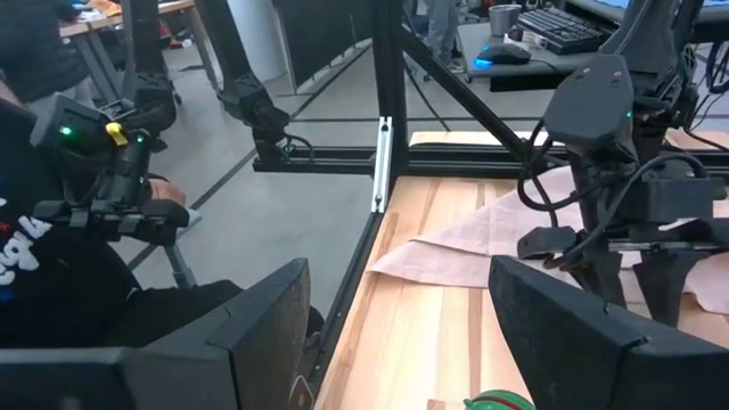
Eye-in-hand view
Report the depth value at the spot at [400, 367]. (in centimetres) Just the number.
34.8
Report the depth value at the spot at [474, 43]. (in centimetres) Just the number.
106.1
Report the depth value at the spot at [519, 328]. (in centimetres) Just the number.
8.9
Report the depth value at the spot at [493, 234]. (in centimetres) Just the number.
47.7
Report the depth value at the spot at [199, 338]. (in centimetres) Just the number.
6.0
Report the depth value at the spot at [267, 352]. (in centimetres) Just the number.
7.2
